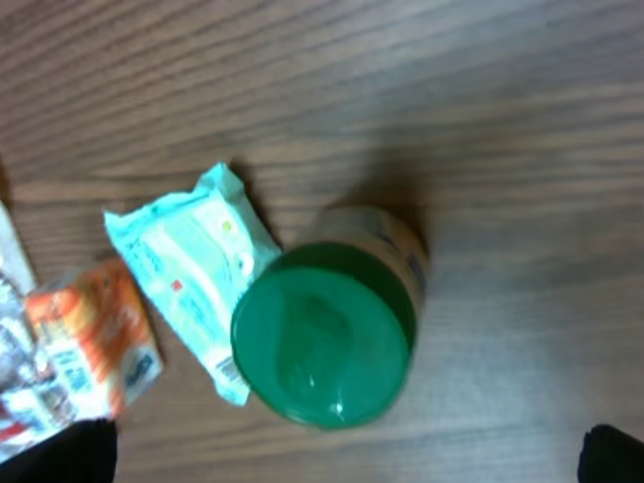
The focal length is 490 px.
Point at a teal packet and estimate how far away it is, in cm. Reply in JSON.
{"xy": [194, 246], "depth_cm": 23.1}
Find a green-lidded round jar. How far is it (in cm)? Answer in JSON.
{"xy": [328, 309], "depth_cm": 16.4}
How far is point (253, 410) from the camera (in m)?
0.297
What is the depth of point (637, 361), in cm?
23.1
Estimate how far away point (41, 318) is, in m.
0.235
